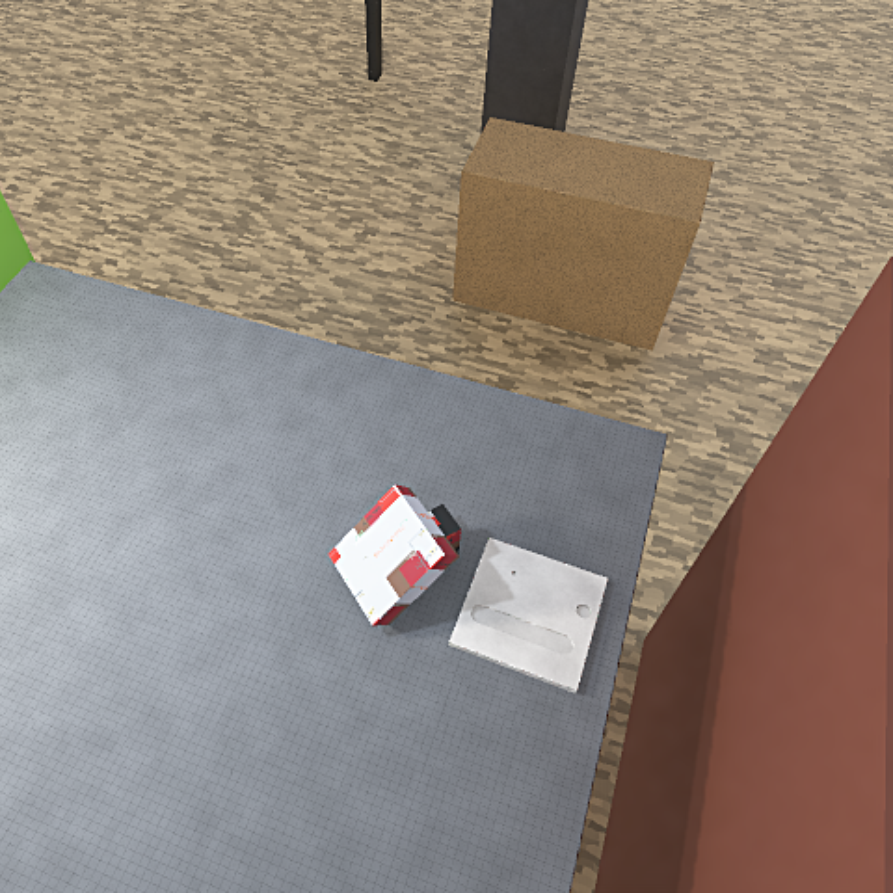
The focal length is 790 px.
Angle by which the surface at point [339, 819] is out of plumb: 90°
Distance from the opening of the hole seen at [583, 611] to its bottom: 0.3 inches
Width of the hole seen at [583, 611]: 0.9 inches
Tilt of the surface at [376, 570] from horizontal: 40°
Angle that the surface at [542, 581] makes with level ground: 0°
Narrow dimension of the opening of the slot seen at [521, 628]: 1.2 inches
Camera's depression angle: 54°
